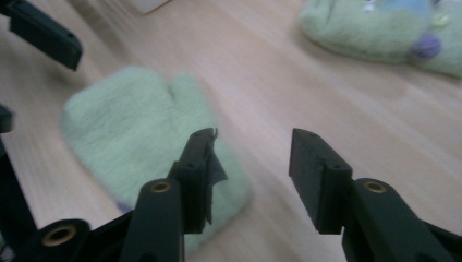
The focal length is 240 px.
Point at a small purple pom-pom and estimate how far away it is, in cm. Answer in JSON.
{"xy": [425, 49], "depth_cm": 14.1}
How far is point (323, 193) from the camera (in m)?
0.07
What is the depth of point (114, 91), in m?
0.14
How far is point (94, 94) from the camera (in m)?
0.14
